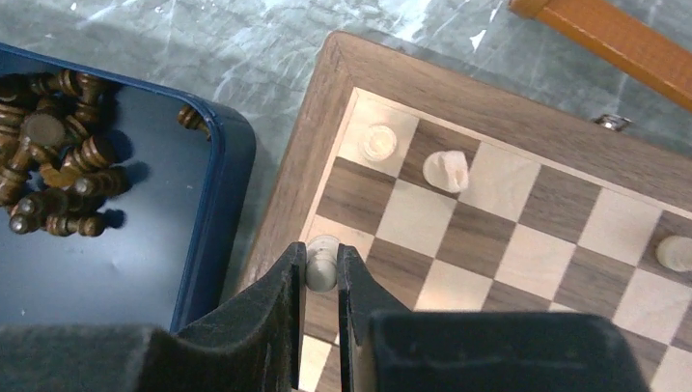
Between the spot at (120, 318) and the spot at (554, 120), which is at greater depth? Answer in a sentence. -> Looking at the spot at (120, 318) and the spot at (554, 120), the one further back is the spot at (120, 318).
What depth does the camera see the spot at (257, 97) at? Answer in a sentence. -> The z-distance from the camera to the spot at (257, 97) is 22.4 centimeters.
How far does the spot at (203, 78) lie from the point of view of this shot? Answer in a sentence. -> Judging by eye, the spot at (203, 78) is 22.3 centimeters from the camera.
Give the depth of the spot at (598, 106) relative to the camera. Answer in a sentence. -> Looking through the camera, the spot at (598, 106) is about 21.8 centimeters away.
